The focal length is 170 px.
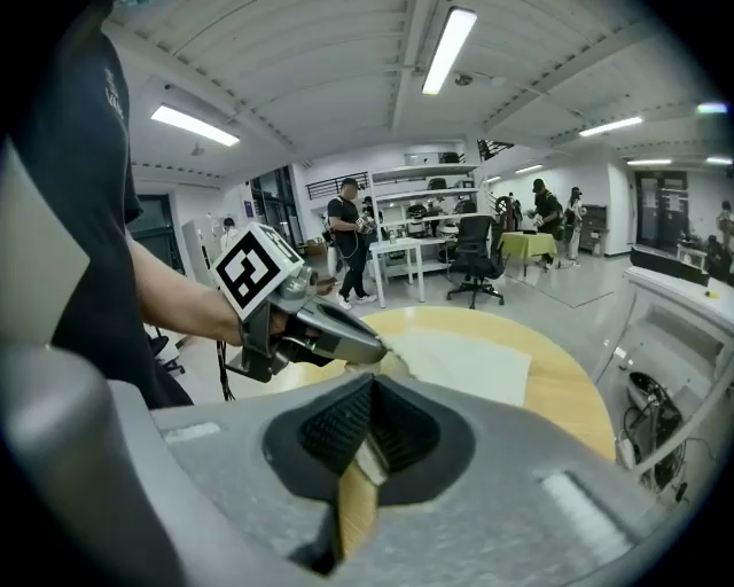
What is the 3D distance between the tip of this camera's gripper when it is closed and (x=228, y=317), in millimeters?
137

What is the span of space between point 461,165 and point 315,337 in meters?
3.34

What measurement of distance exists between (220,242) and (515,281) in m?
5.12

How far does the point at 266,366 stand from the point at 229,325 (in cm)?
5.8

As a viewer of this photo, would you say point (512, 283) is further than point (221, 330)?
Yes

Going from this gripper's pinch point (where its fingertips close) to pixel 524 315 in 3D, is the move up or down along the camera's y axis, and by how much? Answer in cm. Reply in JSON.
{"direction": "down", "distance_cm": 22.6}

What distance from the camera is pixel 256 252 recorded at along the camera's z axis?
13.8 cm

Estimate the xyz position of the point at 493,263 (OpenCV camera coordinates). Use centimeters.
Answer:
(126.3, -26.9, 154.5)

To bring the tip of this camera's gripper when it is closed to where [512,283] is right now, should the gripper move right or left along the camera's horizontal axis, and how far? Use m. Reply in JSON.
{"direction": "right", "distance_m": 2.146}

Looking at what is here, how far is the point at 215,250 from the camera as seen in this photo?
8.208 ft

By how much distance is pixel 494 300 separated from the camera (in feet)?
6.12

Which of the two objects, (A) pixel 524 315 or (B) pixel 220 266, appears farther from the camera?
(A) pixel 524 315

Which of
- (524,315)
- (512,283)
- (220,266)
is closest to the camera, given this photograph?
(220,266)

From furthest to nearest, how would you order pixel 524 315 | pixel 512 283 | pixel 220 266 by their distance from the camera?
pixel 512 283 → pixel 524 315 → pixel 220 266

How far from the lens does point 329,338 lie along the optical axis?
0.16 m

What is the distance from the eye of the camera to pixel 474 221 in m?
2.08

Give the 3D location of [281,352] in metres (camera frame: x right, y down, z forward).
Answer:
(-0.093, 0.067, 0.166)

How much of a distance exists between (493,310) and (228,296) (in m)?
2.17

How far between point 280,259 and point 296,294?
36mm

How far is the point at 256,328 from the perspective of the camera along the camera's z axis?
0.14 metres

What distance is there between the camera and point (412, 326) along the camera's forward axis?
480 millimetres

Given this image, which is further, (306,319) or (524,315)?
(524,315)

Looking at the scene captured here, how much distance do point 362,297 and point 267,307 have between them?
248.5cm

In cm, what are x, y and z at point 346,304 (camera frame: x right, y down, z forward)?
(-32.8, 21.4, 246.2)

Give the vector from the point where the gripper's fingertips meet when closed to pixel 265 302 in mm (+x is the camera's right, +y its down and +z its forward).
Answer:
(-84, -42, 32)

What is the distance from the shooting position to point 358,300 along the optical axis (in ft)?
8.48

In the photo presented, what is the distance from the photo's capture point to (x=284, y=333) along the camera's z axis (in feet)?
0.53
